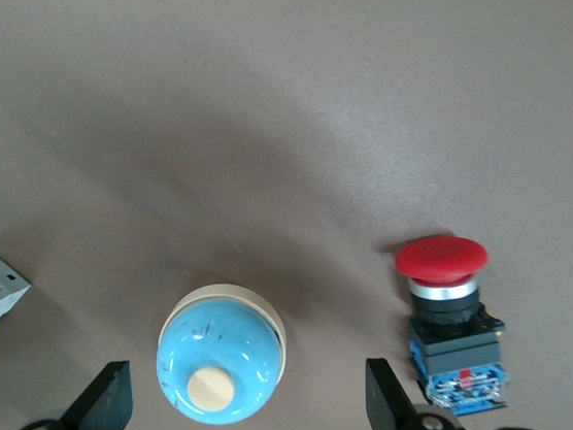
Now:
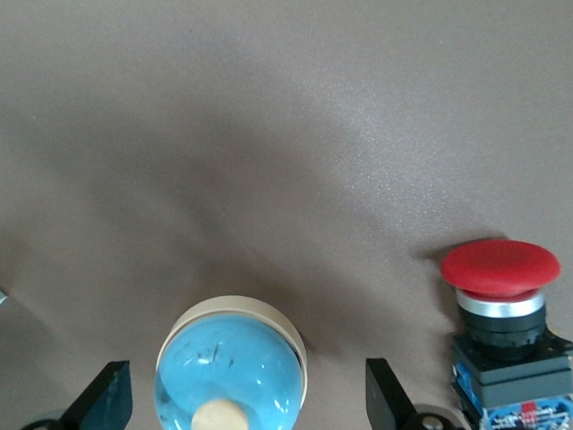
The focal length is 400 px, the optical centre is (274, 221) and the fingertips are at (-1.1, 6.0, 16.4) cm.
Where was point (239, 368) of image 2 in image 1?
[226, 342]
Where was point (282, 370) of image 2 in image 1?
[264, 346]
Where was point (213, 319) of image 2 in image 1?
[206, 303]
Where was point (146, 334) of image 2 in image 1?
[151, 316]
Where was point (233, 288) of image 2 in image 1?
[224, 277]
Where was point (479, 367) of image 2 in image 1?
[425, 341]
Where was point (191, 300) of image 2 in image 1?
[188, 287]
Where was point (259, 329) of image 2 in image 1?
[244, 311]
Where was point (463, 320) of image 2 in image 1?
[414, 303]
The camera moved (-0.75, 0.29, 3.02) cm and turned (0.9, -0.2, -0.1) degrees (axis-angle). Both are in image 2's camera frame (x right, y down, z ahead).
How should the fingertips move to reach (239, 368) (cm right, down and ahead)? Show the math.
Same point in image 1: (226, 342)
Lens distortion: small
Without the rotation = (226, 342) rotated by (-0.9, 0.2, 0.1) degrees = (227, 349)
Disparity in y = 349 - 368 = -19 px
Pixels from centre = 349 - 221 = 128 px
Depth = (focal length * move down - pixels from centre * move ahead) / disparity = (400 * 0.29 - 128 * 3.02) / (-19) = (116 - 386.56) / (-19) = -270.56 / (-19) = 14.2 cm
Right of the camera = (x - centre x) * depth / focal length = (239 - 274) * 14.2 / 400 = -1.2 cm
Down from the camera = (y - centre y) * depth / focal length = (368 - 221) * 14.2 / 400 = 5.2 cm
Offset = (right, down, depth) - fingertips = (-1.2, 5.2, 14.2) - (-1.1, 6.0, 16.4) = (-0.1, -0.8, -2.2) cm
Is that point where the fingertips would close? yes
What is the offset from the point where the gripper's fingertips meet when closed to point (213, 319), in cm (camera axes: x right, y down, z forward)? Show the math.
Same point in image 1: (206, 303)
Lens distortion: small, but the point shifts too little to triangulate reliably
Depth by eye: about 15.4 cm
Right of the camera = (x - centre x) * depth / focal length = (213 - 274) * 15.4 / 400 = -2.3 cm
Down from the camera = (y - centre y) * depth / focal length = (319 - 221) * 15.4 / 400 = 3.8 cm
Offset = (right, down, depth) - fingertips = (-2.3, 3.8, 15.4) - (-1.1, 6.0, 16.4) = (-1.2, -2.2, -1.0) cm
Is that point where the fingertips would close? no
